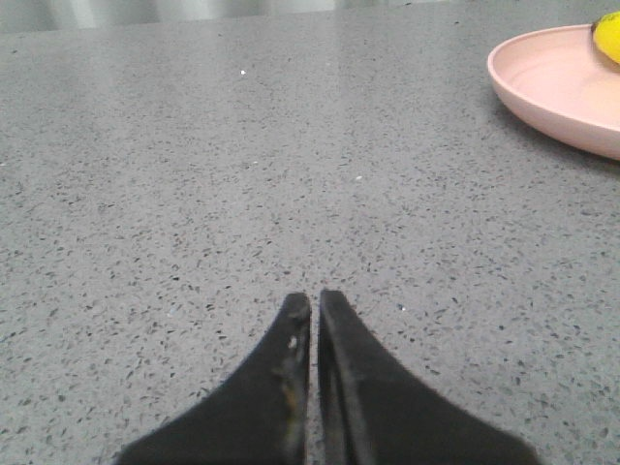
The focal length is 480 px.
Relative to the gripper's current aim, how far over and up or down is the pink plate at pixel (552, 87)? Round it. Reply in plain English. You'd go 7 in to the right and 1 in up.
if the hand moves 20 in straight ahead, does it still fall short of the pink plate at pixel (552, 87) no
